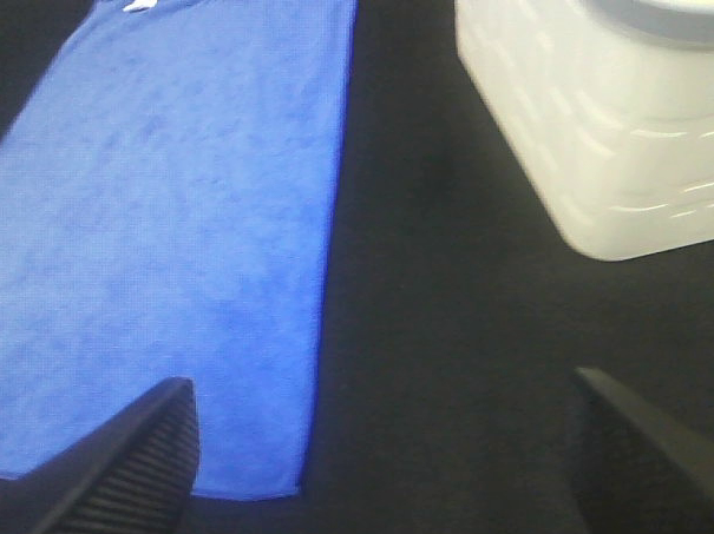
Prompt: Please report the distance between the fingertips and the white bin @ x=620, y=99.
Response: 0.243 metres

